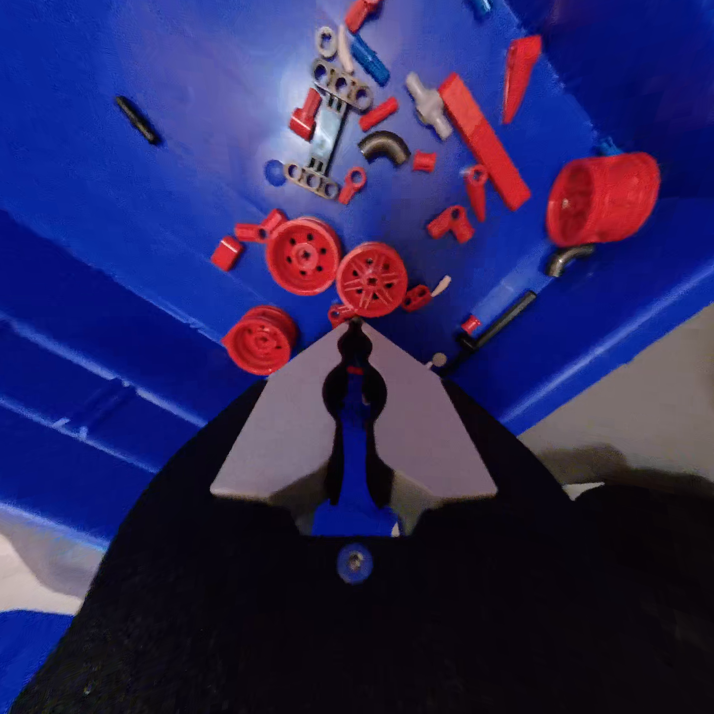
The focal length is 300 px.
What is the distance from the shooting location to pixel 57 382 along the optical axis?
0.110 m

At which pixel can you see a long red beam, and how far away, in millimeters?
(483,141), 115 millimeters

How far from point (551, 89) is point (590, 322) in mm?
89

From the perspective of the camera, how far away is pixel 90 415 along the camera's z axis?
0.109 m

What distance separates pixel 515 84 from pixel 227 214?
0.408 ft

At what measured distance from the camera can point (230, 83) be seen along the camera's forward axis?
11.4 centimetres

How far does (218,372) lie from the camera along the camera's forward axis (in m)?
0.157

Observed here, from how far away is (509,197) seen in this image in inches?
4.90

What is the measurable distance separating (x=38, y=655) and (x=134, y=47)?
45.6 cm

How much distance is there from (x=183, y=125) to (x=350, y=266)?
0.285 feet

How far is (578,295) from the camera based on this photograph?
129 millimetres

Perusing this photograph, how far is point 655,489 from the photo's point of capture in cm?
22.1

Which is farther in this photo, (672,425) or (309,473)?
(672,425)

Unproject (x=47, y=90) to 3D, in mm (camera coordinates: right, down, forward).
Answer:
(-120, -104, 116)

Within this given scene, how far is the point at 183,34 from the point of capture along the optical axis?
0.107m

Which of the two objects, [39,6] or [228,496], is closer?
[228,496]

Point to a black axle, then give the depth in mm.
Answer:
[498, 324], 153 mm

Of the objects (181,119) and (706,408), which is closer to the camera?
(181,119)

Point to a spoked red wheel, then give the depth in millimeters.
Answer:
[372, 279], 133 millimeters

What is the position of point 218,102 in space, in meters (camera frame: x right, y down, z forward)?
(-0.054, -0.099, 0.117)
